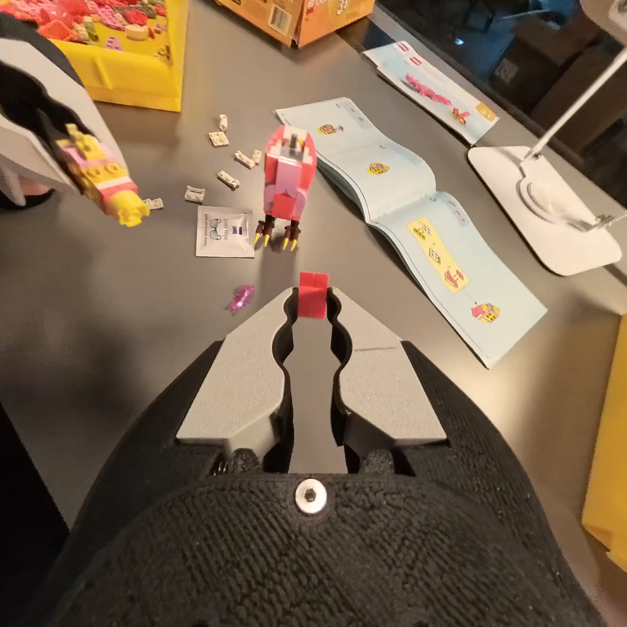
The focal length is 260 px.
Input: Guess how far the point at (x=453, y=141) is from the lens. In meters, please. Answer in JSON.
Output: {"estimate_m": 0.398}
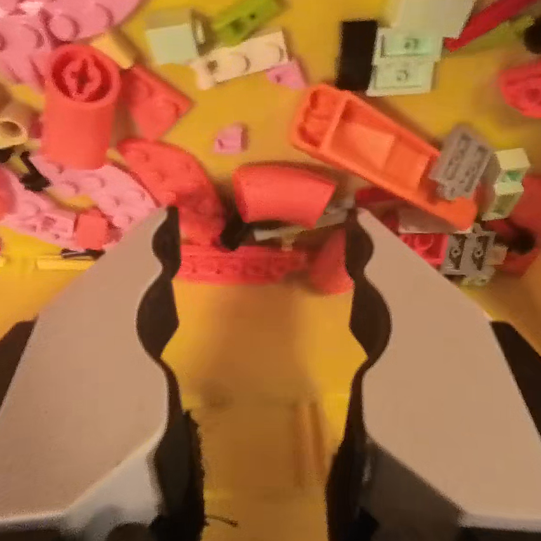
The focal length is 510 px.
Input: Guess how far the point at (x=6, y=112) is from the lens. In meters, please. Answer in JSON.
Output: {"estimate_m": 0.123}
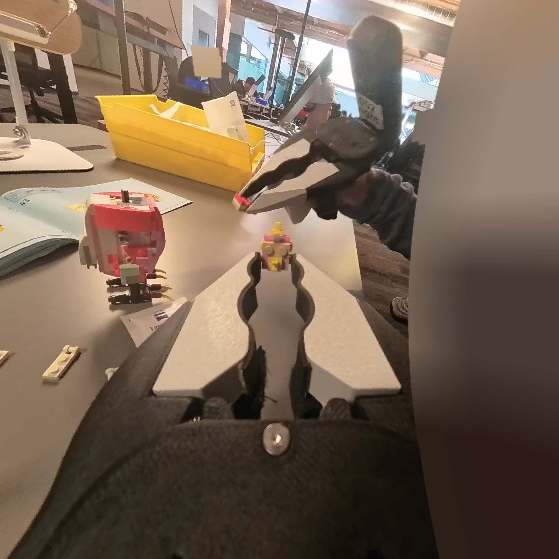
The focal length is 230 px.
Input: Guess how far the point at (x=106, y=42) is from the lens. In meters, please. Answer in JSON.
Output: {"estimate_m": 4.205}
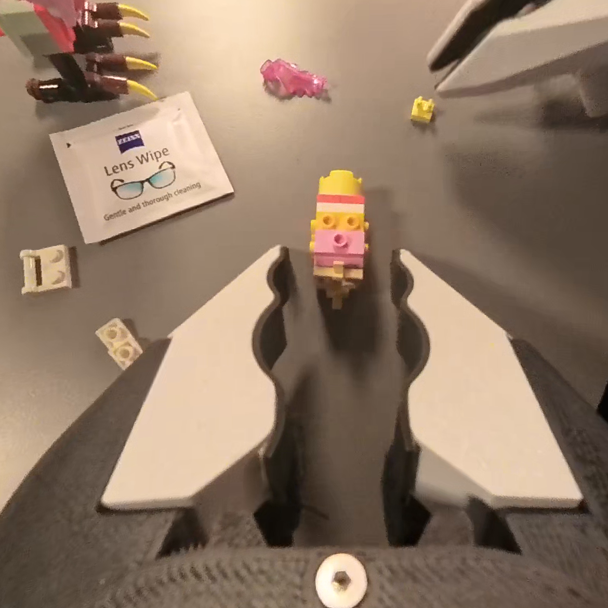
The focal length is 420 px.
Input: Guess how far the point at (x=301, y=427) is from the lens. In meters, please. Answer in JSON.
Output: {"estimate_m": 0.140}
